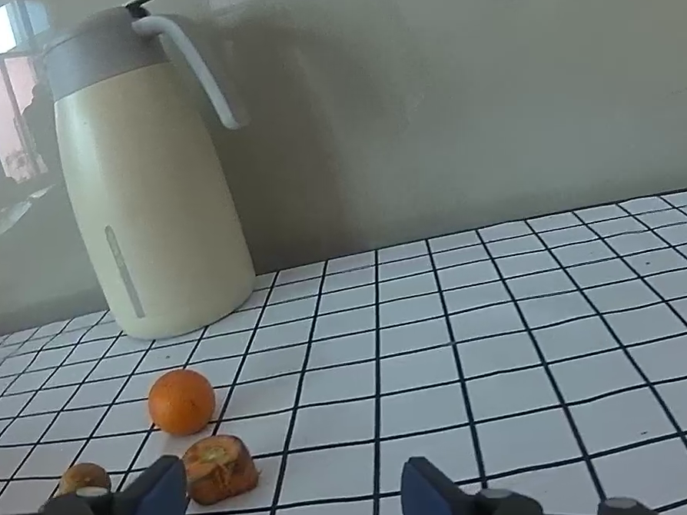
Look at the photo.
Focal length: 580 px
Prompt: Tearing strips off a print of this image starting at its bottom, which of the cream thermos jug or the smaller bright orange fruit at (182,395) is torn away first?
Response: The smaller bright orange fruit

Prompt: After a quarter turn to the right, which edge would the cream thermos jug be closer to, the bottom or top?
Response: Top

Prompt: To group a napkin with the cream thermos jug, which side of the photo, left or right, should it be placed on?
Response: Left

